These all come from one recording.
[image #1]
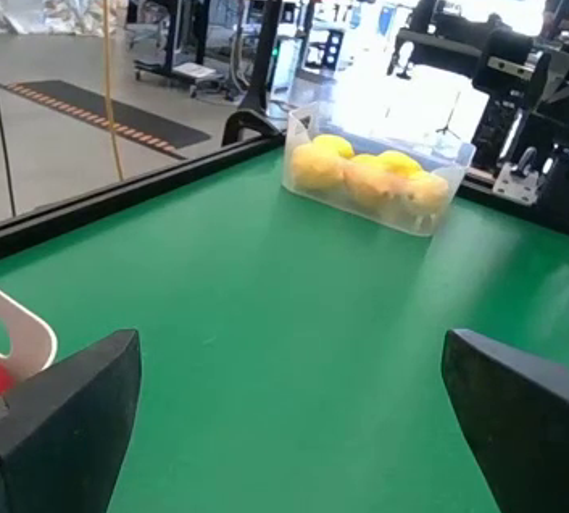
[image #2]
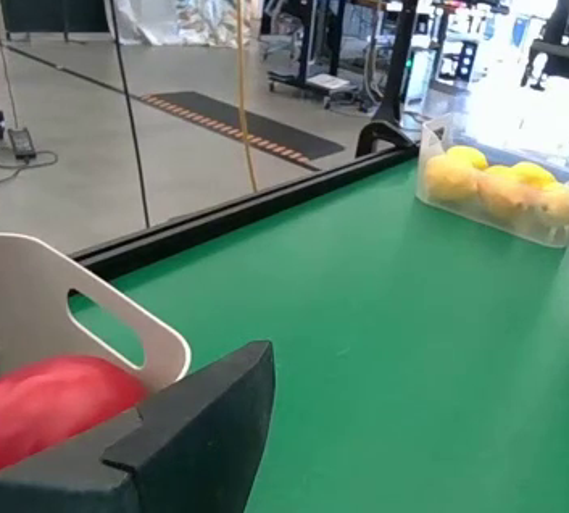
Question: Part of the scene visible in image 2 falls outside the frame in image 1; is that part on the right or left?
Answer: left

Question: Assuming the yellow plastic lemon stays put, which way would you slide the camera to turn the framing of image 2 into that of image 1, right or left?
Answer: right

